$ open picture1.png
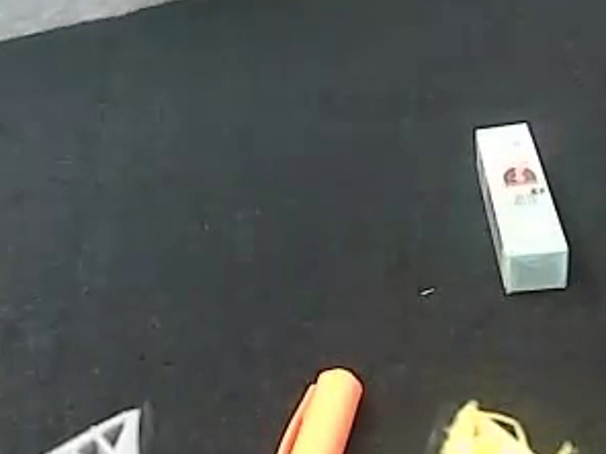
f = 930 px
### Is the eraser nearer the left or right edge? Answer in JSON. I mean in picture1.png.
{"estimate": "right"}

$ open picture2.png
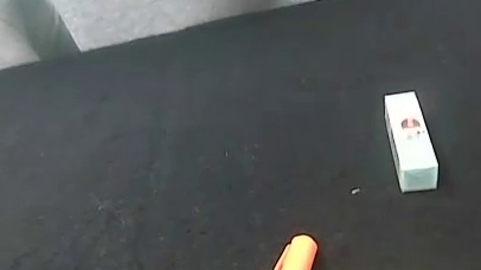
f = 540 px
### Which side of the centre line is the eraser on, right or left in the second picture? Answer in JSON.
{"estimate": "right"}

